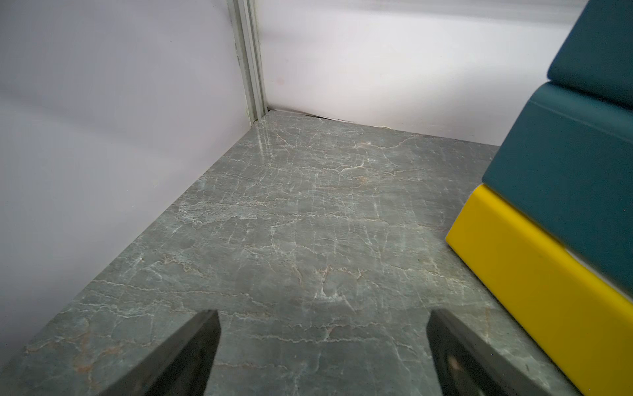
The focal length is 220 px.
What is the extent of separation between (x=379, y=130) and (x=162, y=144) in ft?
1.113

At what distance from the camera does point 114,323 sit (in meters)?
0.179

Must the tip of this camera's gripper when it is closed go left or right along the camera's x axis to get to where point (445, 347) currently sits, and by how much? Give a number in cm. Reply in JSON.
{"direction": "right", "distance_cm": 4.7}

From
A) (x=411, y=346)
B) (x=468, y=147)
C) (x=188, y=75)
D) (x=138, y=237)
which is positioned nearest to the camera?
(x=411, y=346)

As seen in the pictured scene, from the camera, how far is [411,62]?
0.363m

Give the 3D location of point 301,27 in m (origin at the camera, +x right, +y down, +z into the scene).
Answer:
(-0.031, -0.266, 0.377)

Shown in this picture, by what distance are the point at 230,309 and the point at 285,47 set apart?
1.319 feet

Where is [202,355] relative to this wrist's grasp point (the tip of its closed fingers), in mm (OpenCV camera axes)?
(-48, 11, -4)

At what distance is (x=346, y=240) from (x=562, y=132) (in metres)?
0.175

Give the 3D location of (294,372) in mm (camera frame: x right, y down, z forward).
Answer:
(-18, 119, 158)

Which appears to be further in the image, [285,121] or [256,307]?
[285,121]

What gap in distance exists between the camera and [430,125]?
16.14 inches

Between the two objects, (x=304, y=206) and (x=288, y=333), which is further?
(x=304, y=206)

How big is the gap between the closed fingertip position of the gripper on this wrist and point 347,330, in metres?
0.099

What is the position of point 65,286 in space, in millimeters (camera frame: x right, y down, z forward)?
(-243, 82, 211)

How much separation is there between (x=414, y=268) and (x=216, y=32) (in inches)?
16.19

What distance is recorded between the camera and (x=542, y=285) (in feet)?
0.502

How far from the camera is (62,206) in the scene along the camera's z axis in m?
0.202

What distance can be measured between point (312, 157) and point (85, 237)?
27.3 centimetres

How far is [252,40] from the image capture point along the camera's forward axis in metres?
0.391

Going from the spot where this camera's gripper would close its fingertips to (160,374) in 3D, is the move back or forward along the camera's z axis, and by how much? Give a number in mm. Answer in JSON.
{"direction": "back", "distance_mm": 28}

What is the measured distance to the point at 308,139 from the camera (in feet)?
1.259

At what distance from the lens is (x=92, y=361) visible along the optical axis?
0.162 m

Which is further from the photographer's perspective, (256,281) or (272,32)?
(272,32)

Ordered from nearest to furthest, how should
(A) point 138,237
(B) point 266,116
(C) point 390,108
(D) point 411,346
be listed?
(D) point 411,346 → (A) point 138,237 → (C) point 390,108 → (B) point 266,116

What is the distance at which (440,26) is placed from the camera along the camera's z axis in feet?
1.081

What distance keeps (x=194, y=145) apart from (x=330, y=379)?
330mm
